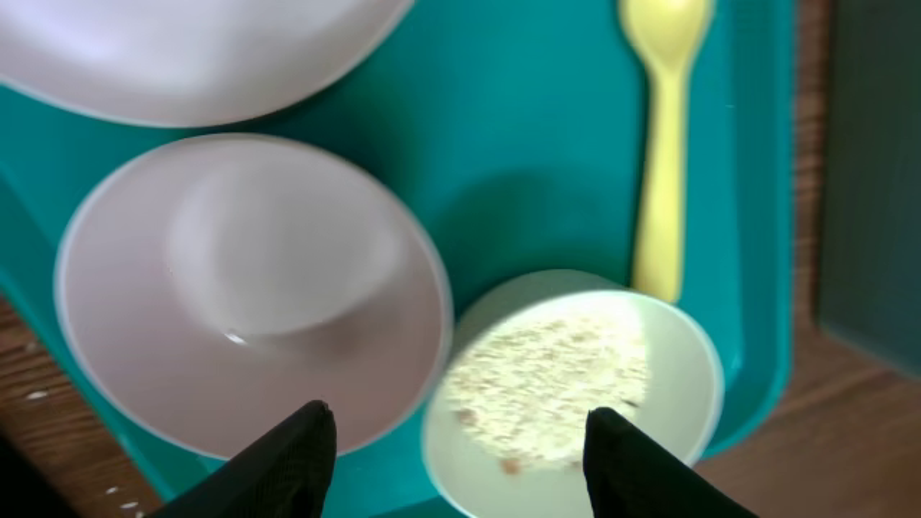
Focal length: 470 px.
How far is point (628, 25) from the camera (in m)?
0.16
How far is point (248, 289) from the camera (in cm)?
18.9
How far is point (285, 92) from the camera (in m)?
0.16
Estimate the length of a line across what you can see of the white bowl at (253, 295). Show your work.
True size ≈ 12.7 cm
Edges: (57, 302), (448, 287)
Size in the image = √((448 − 57)² + (302 − 287)²) = 391 px
